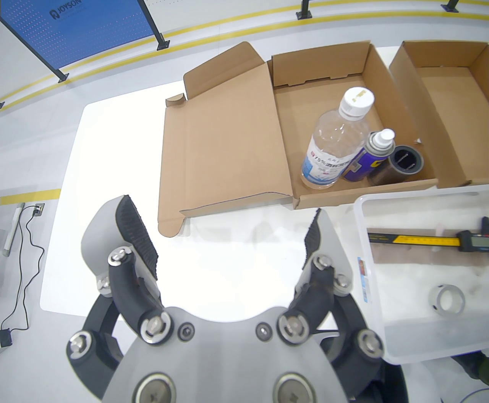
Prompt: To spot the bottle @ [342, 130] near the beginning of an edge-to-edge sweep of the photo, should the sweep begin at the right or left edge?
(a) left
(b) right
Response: b

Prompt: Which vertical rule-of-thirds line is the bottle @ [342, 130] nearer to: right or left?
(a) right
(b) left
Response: a

